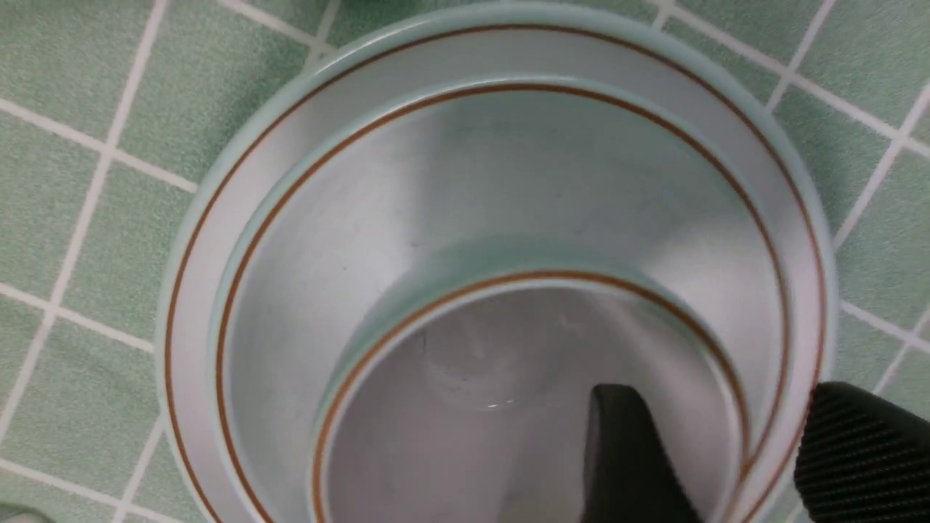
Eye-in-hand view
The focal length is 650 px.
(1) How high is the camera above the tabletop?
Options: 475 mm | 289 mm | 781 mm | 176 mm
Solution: 176 mm
